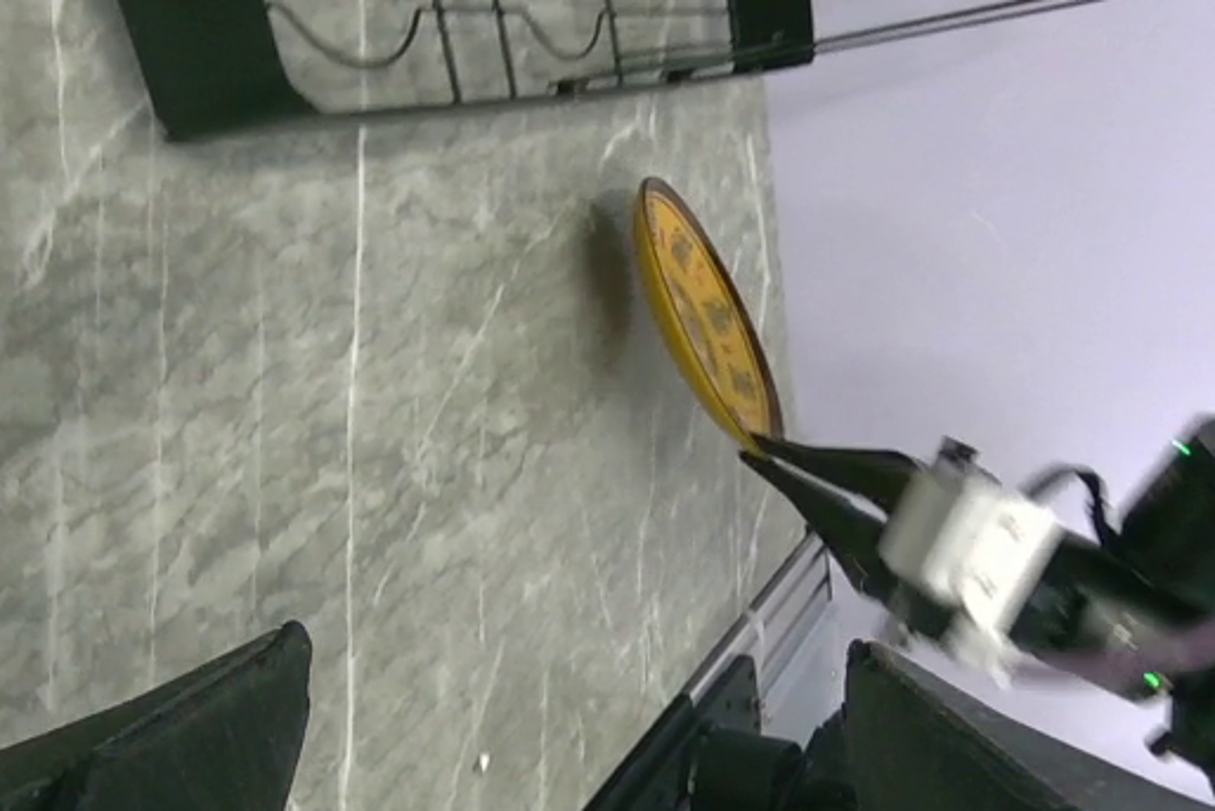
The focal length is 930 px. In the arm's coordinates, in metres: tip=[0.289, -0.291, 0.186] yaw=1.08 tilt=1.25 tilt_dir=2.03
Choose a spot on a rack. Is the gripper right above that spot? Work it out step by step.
Rack: pixel (239, 53)
Where the gripper would land: (9, 608)
Gap right in the picture ≈ 0.016 m
Gap up in the picture ≈ 0.133 m
Picture right, in the arm's axes = (cos(yaw), sin(yaw)) = (cos(1.08), sin(1.08)) = (0.471, 0.882)
Picture up, in the arm's axes = (-sin(yaw), cos(yaw)) = (-0.882, 0.471)
Move = gap right * picture right + gap up * picture up = 0.016 * (0.471, 0.882) + 0.133 * (-0.882, 0.471) = (-0.110, 0.077) m
Goal = tip + move = (0.289, -0.291) + (-0.110, 0.077) = (0.179, -0.214) m
Distance to move = sqrt((-0.110)^2 + 0.077^2) = 0.134 m
Lined up (within 0.02 m)? 0.134 >= 0.02, so no
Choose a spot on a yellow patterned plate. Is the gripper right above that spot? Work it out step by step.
Yellow patterned plate: pixel (696, 280)
Where the gripper would land: (9, 608)
Gap right in the picture ≈ 0.328 m
Gap up in the picture ≈ 0.162 m
Picture right, in the arm's axes = (cos(yaw), sin(yaw)) = (cos(1.08), sin(1.08)) = (0.471, 0.882)
Picture up, in the arm's axes = (-sin(yaw), cos(yaw)) = (-0.882, 0.471)
Move = gap right * picture right + gap up * picture up = 0.328 * (0.471, 0.882) + 0.162 * (-0.882, 0.471) = (0.012, 0.366) m
Goal = tip + move = (0.289, -0.291) + (0.012, 0.366) = (0.301, 0.075) m
Distance to move = sqrt(0.012^2 + 0.366^2) = 0.366 m
Lined up (within 0.02 m)? 0.366 >= 0.02, so no
